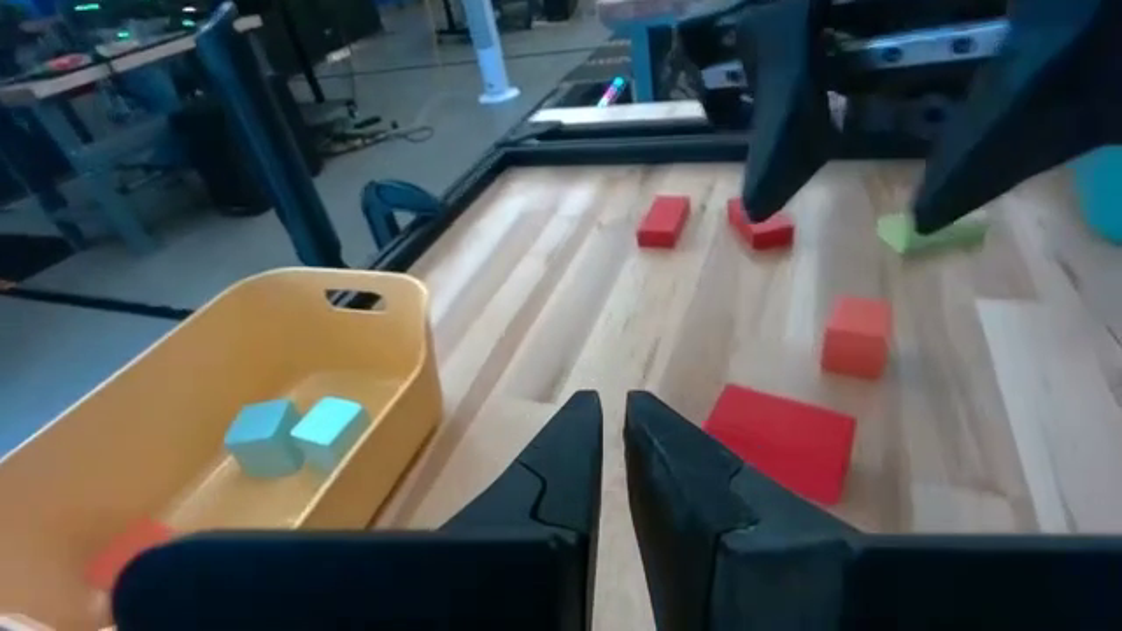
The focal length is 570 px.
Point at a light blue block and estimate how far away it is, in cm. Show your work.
Position in the image: (333, 423)
Edge pixels: (305, 457), (355, 401)
Apparent size = √((355 - 305)² + (457 - 401)²) = 75 px
True size ≈ 3.8 cm
Depth = focal length × true size / apparent size = 570 × 3.8 / 75 = 28.9 cm
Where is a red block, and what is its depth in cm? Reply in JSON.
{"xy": [789, 437], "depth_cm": 24.7}
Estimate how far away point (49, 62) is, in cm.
281.1
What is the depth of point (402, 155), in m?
3.377
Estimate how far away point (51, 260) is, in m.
3.051
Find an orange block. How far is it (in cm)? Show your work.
Position in the image: (859, 325)
Edge pixels: (852, 376), (862, 298)
Apparent size = √((862 - 852)² + (376 - 298)²) = 79 px
True size ≈ 4.2 cm
Depth = focal length × true size / apparent size = 570 × 4.2 / 79 = 30.3 cm
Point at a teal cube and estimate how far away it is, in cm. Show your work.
Position in the image: (263, 447)
Edge pixels: (259, 403), (266, 476)
Apparent size = √((266 - 259)² + (476 - 403)²) = 73 px
True size ≈ 4.0 cm
Depth = focal length × true size / apparent size = 570 × 4.0 / 73 = 31.2 cm
